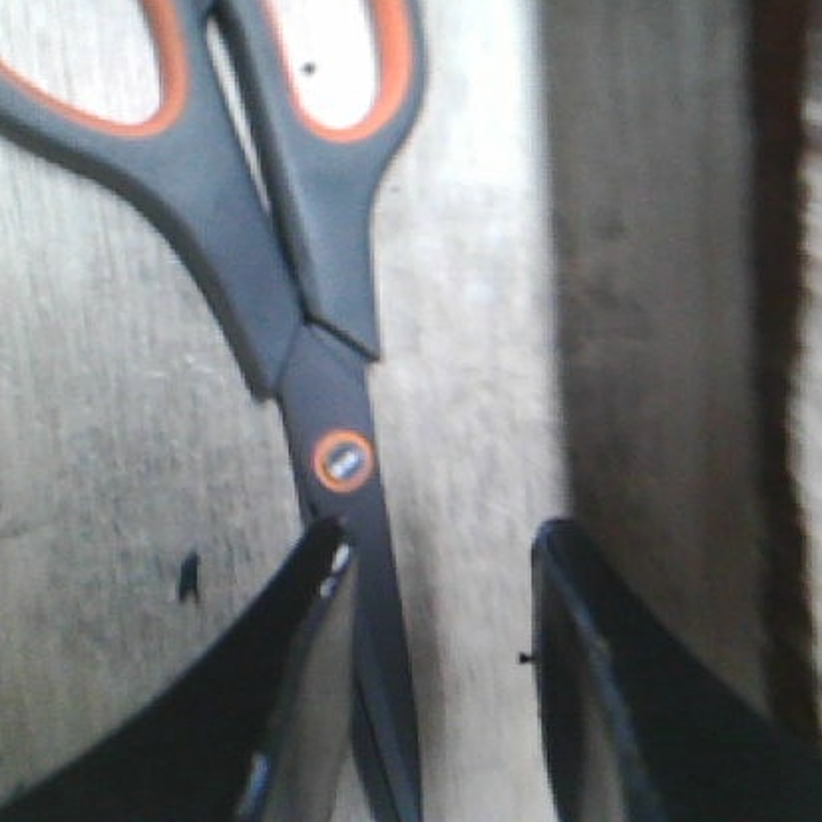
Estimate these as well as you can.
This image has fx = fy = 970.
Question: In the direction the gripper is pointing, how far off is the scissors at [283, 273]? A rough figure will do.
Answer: 6 cm

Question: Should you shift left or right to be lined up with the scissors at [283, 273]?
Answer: Left

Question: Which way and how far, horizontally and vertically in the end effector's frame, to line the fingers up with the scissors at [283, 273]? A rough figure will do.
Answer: Left: 3 cm; up: 2 cm

